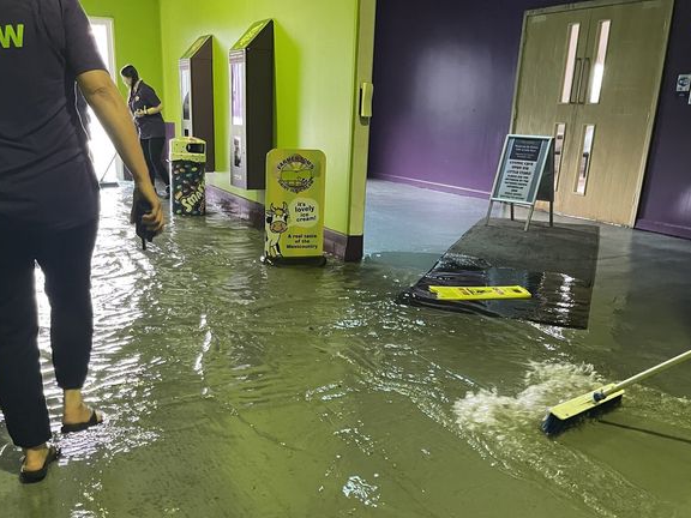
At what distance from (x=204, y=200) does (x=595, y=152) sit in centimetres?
397

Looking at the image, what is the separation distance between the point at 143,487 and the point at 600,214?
5623 mm

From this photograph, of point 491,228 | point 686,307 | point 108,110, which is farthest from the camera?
point 491,228

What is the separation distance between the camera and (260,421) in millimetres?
2079

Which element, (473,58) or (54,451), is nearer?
(54,451)

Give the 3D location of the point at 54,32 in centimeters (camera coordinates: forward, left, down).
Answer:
(146, 74, -57)

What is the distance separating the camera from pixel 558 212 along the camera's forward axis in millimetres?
6602

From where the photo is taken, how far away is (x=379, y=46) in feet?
28.4

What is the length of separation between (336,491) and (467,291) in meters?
2.01

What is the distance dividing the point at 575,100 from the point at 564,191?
952mm

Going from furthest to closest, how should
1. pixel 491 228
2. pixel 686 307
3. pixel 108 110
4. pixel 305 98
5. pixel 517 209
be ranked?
pixel 517 209 > pixel 491 228 > pixel 305 98 > pixel 686 307 > pixel 108 110

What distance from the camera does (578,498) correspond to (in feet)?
5.81

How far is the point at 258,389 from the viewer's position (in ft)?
7.57

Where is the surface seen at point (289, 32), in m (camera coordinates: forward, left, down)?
(4.71, 0.45, -1.82)

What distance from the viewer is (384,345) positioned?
276 cm

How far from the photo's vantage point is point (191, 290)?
341 cm

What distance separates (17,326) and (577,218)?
5.83m

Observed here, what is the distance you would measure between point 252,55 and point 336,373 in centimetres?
333

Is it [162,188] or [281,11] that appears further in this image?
[162,188]

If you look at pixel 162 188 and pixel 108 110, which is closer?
pixel 108 110

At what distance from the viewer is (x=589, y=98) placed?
611 centimetres

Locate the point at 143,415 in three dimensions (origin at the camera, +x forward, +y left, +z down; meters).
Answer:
(2.08, 0.73, 0.56)

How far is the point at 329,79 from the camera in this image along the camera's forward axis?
13.9 feet
